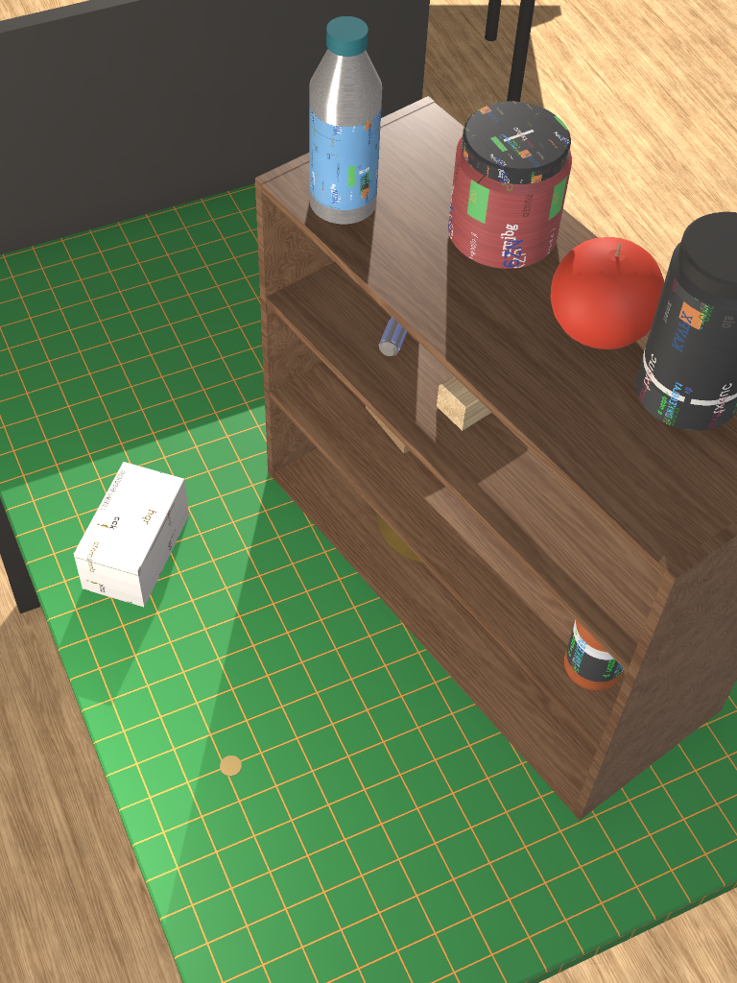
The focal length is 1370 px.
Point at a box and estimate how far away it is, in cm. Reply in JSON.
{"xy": [132, 534], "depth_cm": 132.5}
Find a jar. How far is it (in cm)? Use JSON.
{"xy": [510, 184], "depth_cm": 100.7}
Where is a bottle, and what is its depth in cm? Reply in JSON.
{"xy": [344, 126], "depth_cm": 102.2}
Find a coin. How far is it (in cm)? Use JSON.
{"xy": [230, 765], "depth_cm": 125.3}
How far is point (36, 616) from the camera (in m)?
2.211
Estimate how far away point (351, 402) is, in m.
1.334
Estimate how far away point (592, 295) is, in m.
0.974
